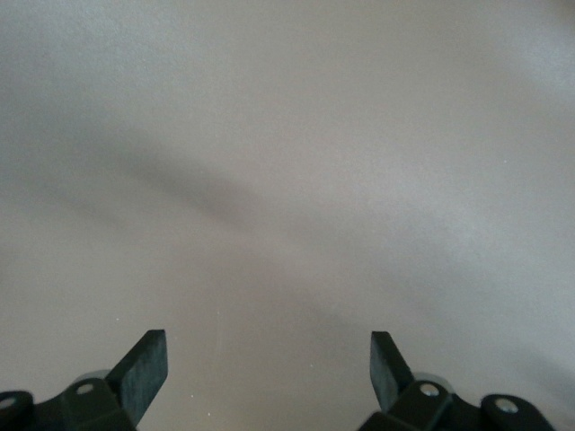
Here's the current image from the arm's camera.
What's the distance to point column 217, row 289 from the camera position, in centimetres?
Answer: 30 centimetres
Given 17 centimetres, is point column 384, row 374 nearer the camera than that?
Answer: yes
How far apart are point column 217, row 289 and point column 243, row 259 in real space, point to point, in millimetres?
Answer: 36 millimetres
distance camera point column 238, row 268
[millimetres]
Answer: 300 millimetres
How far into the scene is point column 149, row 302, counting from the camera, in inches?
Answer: 12 inches
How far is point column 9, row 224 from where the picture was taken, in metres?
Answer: 0.28 metres
